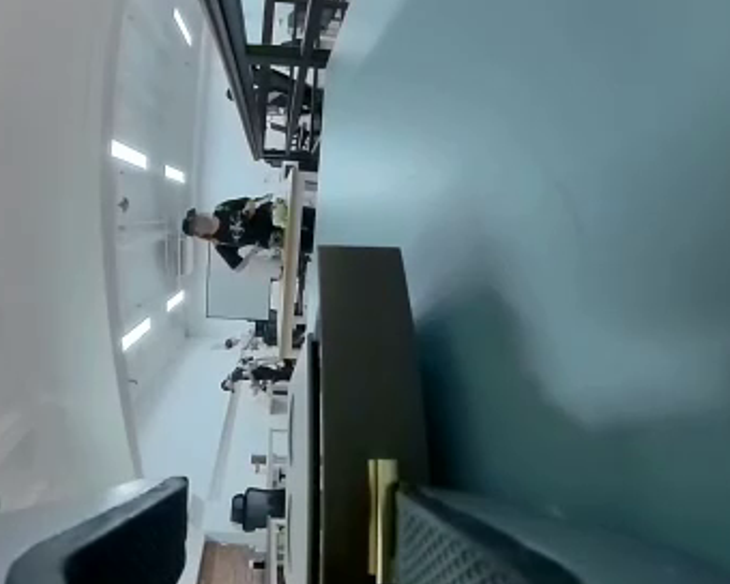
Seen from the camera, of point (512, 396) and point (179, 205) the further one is point (179, 205).
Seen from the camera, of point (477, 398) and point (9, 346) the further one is point (9, 346).
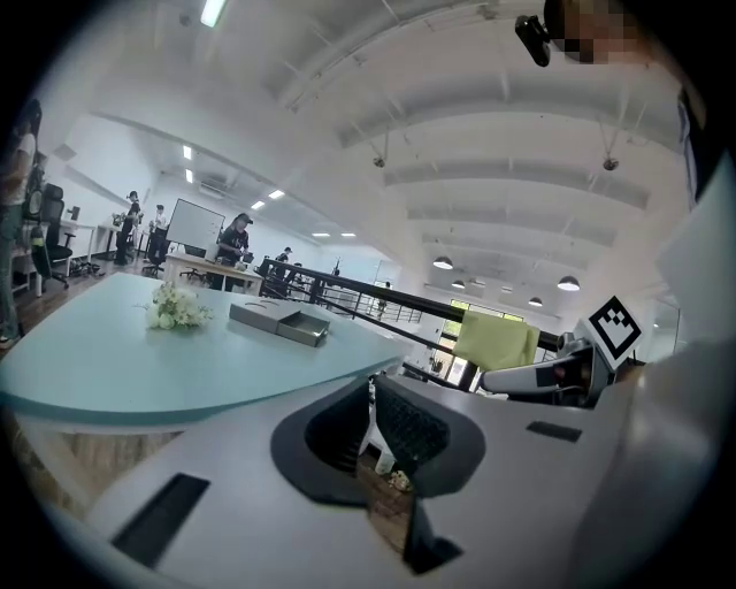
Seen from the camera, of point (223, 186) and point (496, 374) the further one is point (223, 186).
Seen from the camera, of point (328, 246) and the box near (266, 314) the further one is point (328, 246).
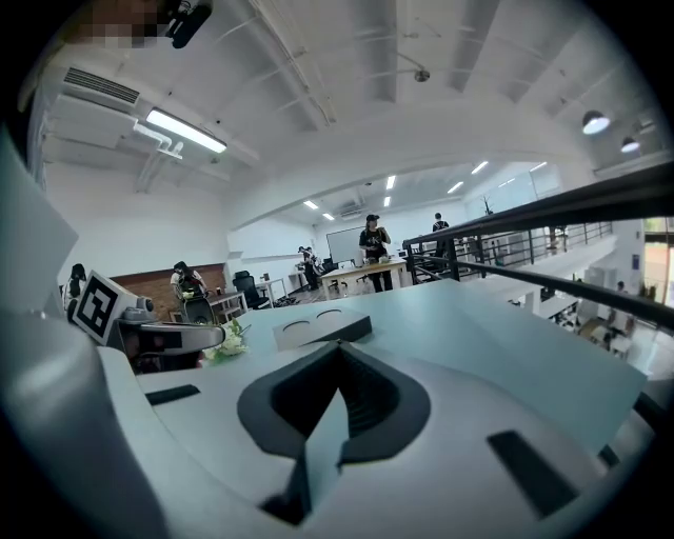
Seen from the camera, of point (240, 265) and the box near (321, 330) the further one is point (240, 265).
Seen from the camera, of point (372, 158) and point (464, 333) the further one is point (372, 158).
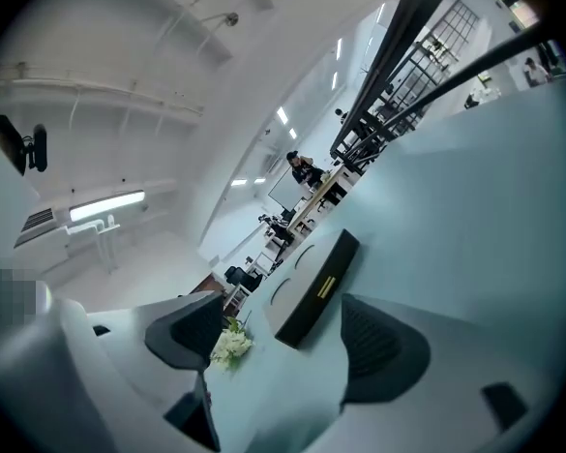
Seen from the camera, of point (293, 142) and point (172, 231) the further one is point (293, 142).
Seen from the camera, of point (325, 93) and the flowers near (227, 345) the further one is point (325, 93).
